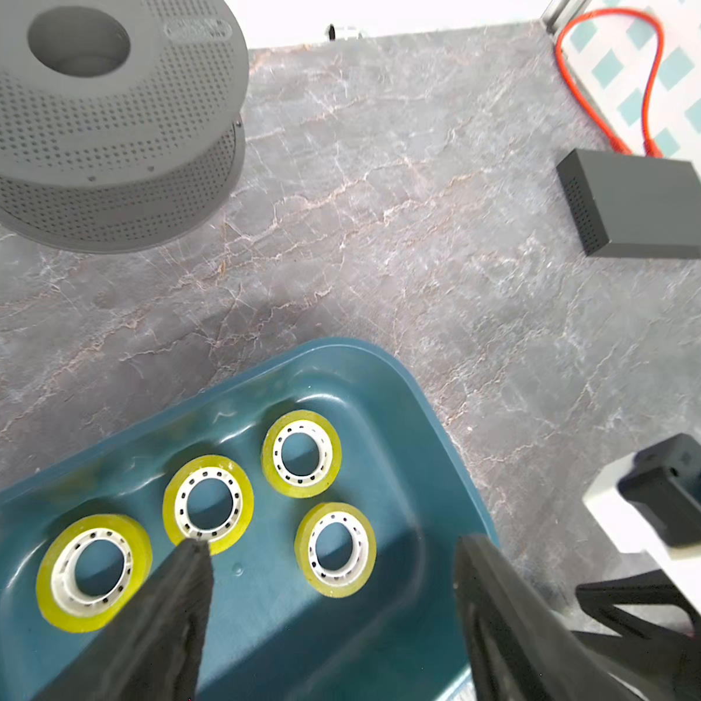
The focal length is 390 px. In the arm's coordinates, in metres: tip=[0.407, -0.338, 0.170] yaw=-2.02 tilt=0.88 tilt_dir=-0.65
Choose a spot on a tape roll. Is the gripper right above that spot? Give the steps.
Tape roll: pixel (78, 611)
Going straight down, the gripper lands at: (265, 531)
Gap right in the image ≈ -0.089 m
Gap up in the image ≈ -0.032 m
Image right, in the arm's axes = (cos(yaw), sin(yaw)) = (cos(-2.02), sin(-2.02)) = (-0.434, -0.901)
Image up, in the arm's axes = (-sin(yaw), cos(yaw)) = (0.901, -0.434)
Move = gap right · image right + gap up · image up = -0.089 · (-0.434, -0.901) + (-0.032) · (0.901, -0.434) = (0.010, 0.094) m
Target = tip + move = (0.407, -0.338) + (0.010, 0.094) = (0.417, -0.244) m
Distance to move = √(0.010² + 0.094²) = 0.095 m
Lined up (within 0.02 m)? 0.095 ≥ 0.02, so no
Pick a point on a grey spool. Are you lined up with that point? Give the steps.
Grey spool: pixel (78, 103)
Going straight down, the gripper lands at: (265, 531)
Gap right in the image ≈ -0.124 m
Gap up in the image ≈ 0.208 m
Image right, in the arm's axes = (cos(yaw), sin(yaw)) = (cos(-2.02), sin(-2.02)) = (-0.434, -0.901)
Image up, in the arm's axes = (-sin(yaw), cos(yaw)) = (0.901, -0.434)
Move = gap right · image right + gap up · image up = -0.124 · (-0.434, -0.901) + 0.208 · (0.901, -0.434) = (0.241, 0.021) m
Target = tip + move = (0.407, -0.338) + (0.241, 0.021) = (0.648, -0.317) m
Distance to move = √(0.241² + 0.021²) = 0.242 m
Lined up (within 0.02 m)? 0.242 ≥ 0.02, so no
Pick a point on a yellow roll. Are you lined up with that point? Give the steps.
Yellow roll: pixel (300, 422)
Going straight down, the gripper lands at: (265, 531)
Gap right in the image ≈ 0.016 m
Gap up in the image ≈ 0.058 m
Image right, in the arm's axes = (cos(yaw), sin(yaw)) = (cos(-2.02), sin(-2.02)) = (-0.434, -0.901)
Image up, in the arm's axes = (-sin(yaw), cos(yaw)) = (0.901, -0.434)
Move = gap right · image right + gap up · image up = 0.016 · (-0.434, -0.901) + 0.058 · (0.901, -0.434) = (0.045, -0.040) m
Target = tip + move = (0.407, -0.338) + (0.045, -0.040) = (0.452, -0.378) m
Distance to move = √(0.045² + (-0.040)²) = 0.060 m
Lined up (within 0.02 m)? 0.060 ≥ 0.02, so no
